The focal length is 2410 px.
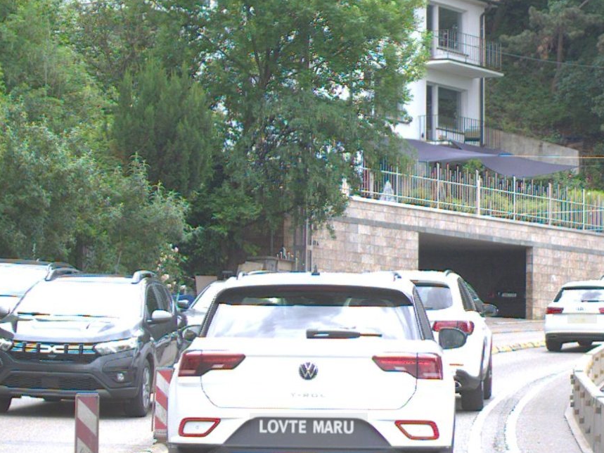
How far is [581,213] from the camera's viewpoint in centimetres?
7282

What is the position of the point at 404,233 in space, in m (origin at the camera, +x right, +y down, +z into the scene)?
(2.75, 0.17, 64.38)

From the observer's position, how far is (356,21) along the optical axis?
57.1 m

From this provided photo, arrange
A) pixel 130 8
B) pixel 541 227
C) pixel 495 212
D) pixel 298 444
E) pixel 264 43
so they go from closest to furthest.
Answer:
pixel 298 444 < pixel 264 43 < pixel 130 8 < pixel 541 227 < pixel 495 212

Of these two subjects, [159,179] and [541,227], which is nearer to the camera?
[159,179]

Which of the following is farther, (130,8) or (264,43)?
(130,8)

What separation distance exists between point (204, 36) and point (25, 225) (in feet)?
59.1

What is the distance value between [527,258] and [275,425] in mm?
64735

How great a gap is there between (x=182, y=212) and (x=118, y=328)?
21.8 meters

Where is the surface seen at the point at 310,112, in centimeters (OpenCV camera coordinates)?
(21, -267, 5680)

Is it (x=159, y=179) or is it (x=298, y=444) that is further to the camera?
(x=159, y=179)

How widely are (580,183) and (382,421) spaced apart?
214 feet

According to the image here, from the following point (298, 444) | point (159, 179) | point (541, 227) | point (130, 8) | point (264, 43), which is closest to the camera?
point (298, 444)

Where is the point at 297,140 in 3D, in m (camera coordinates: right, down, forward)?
(-0.12, -2.12, 60.04)

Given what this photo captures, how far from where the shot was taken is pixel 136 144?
164 ft

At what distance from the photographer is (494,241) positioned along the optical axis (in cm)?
7151

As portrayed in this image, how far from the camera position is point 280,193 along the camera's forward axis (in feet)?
189

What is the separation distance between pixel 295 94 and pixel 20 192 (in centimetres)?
1775

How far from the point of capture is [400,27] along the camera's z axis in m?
57.3

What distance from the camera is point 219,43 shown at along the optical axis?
58732mm

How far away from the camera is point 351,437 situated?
546 inches

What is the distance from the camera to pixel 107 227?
47.6 metres

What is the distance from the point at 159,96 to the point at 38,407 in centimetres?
2514
